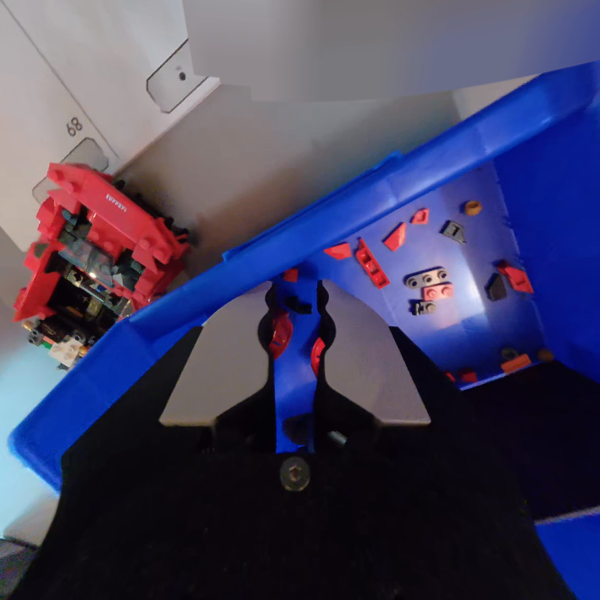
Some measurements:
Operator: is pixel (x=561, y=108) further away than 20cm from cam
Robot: no
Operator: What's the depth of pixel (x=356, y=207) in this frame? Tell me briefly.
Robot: Pixel (x=356, y=207) lies at roughly 9.4cm from the camera.
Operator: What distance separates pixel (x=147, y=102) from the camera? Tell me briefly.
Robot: From the lens, pixel (x=147, y=102) is about 13.1cm away.
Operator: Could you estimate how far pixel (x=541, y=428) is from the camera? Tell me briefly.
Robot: The distance from the camera to pixel (x=541, y=428) is 12.9cm.
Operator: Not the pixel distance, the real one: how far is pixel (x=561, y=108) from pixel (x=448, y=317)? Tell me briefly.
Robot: The direct distance between pixel (x=561, y=108) and pixel (x=448, y=317) works out to 10.5cm.
